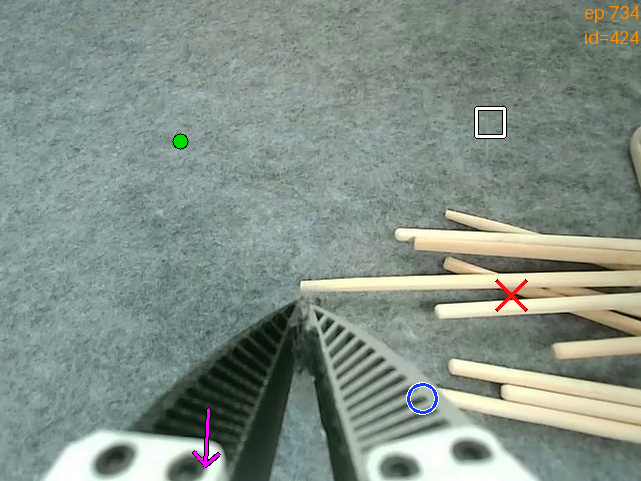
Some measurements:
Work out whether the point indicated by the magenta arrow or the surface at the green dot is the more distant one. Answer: the surface at the green dot
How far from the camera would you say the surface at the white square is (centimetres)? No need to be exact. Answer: 22 centimeters
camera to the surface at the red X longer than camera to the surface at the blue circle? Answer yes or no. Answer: yes
